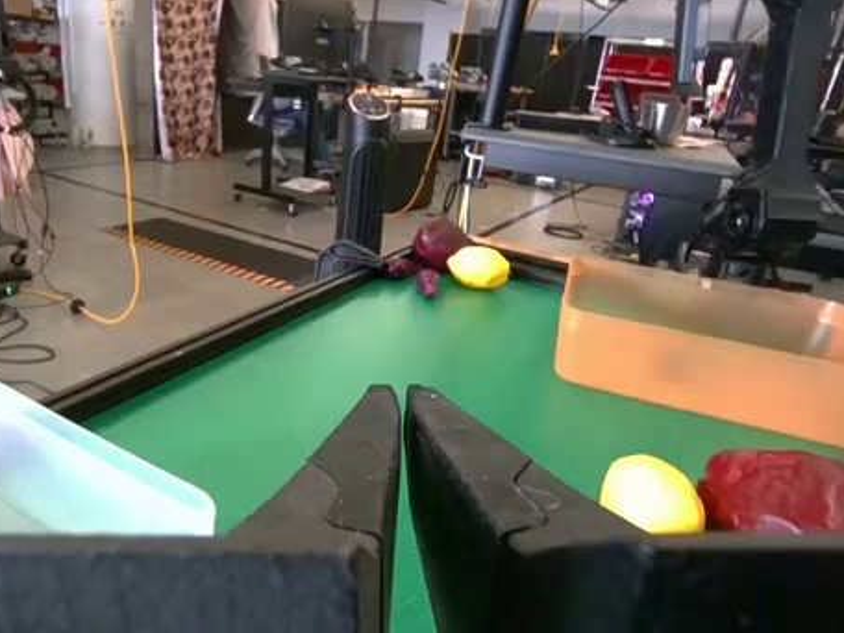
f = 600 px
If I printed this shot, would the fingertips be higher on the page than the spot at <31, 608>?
Yes.
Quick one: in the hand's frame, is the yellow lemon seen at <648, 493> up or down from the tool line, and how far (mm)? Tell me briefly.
The gripper should go 142mm down.
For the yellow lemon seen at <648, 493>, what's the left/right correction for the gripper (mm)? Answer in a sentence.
The lateral offset of the yellow lemon seen at <648, 493> from the gripper fingertips is 146mm to the right.
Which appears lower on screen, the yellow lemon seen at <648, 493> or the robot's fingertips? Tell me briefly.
In the frame, the yellow lemon seen at <648, 493> appears lower than the robot's fingertips.
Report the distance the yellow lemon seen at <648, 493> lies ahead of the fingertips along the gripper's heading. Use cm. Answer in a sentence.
The axial distance from the jaws to the yellow lemon seen at <648, 493> is 16.2cm.
